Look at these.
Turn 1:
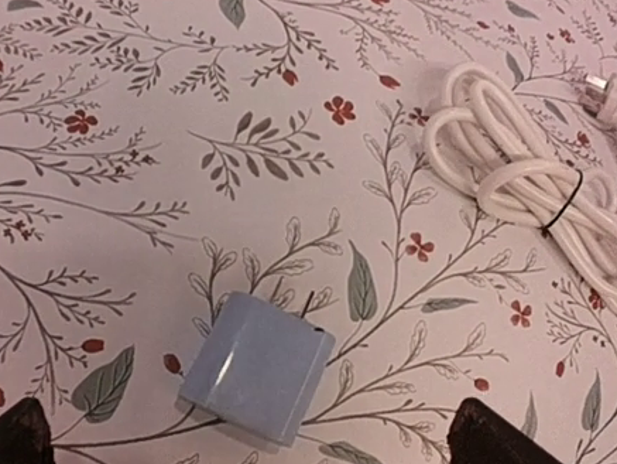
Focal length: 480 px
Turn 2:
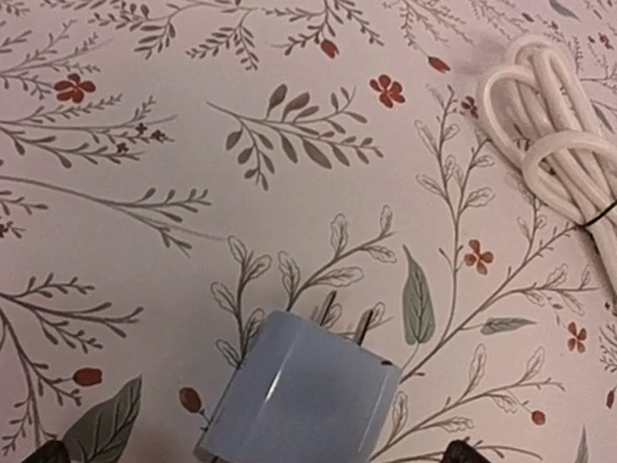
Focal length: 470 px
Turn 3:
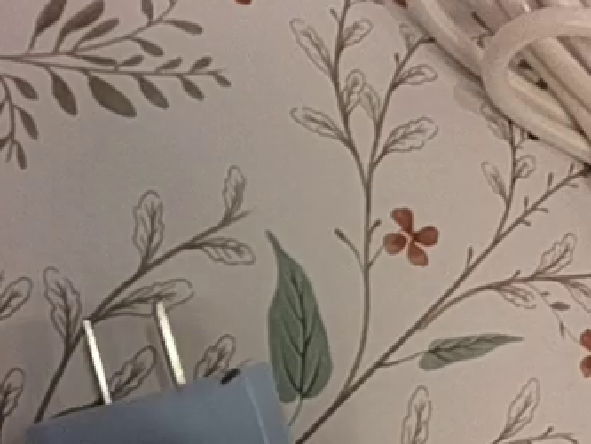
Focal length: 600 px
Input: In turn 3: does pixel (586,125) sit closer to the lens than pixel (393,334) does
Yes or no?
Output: No
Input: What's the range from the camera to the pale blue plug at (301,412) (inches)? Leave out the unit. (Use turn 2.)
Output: 4.4
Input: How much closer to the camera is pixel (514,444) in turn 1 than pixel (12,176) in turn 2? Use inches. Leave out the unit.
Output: 2.2
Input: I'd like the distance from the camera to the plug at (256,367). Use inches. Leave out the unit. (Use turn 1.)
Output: 6.1
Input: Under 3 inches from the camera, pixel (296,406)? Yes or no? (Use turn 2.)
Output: No
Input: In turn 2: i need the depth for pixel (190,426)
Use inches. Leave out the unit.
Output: 5.0
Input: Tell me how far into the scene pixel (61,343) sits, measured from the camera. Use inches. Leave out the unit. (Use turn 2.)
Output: 4.8
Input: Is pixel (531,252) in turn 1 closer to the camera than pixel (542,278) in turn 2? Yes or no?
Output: No
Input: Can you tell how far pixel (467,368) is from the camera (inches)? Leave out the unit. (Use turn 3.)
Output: 5.2
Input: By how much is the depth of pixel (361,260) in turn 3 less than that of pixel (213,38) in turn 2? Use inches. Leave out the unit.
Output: 1.8
